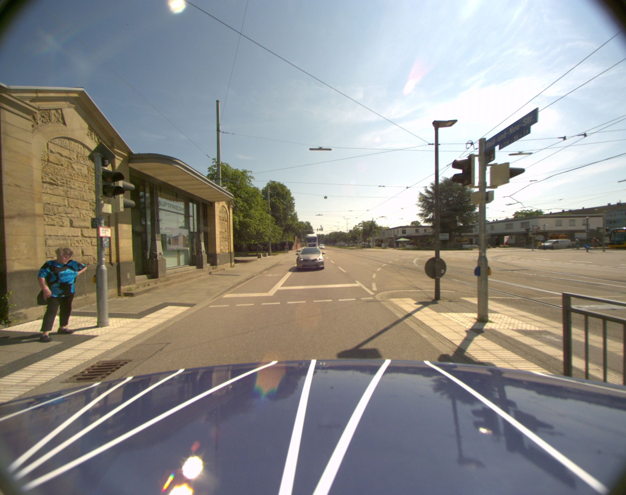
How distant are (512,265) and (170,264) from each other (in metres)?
20.7

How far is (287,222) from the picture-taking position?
42669mm

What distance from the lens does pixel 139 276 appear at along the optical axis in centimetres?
754

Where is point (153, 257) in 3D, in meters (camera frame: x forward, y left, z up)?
(9.04, 6.60, -0.32)

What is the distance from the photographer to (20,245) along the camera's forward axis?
4.39 meters

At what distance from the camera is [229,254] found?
15.1 metres

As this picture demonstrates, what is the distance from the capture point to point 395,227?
76.2 meters

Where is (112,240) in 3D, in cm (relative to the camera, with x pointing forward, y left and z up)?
(639, 586, 28)

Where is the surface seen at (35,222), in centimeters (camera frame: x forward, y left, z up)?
(465, 590, 58)

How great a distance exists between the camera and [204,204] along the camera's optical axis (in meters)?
12.2

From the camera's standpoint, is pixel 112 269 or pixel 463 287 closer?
pixel 112 269

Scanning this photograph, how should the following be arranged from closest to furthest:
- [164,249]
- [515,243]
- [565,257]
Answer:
1. [164,249]
2. [565,257]
3. [515,243]

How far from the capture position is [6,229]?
422cm

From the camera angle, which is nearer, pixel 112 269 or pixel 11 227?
pixel 11 227

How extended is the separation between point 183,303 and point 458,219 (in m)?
60.1

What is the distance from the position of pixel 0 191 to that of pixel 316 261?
39.4 ft

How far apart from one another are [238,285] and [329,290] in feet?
13.2

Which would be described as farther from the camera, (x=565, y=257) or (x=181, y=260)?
(x=565, y=257)

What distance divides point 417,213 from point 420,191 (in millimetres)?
6034

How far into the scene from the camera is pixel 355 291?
7.89 m

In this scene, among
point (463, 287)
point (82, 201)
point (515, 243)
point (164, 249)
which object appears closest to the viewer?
point (82, 201)

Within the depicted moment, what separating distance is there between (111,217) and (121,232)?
1997mm

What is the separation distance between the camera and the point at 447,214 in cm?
5442
